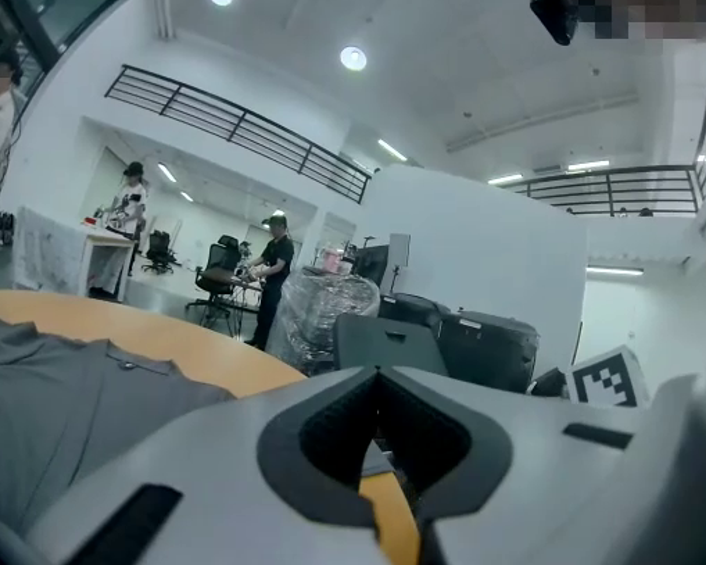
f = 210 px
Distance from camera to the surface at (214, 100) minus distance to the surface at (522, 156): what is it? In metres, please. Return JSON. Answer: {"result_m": -1.49}
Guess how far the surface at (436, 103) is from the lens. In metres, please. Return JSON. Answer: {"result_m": 4.02}
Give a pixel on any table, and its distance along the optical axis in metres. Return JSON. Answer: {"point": [201, 350], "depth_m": 0.53}
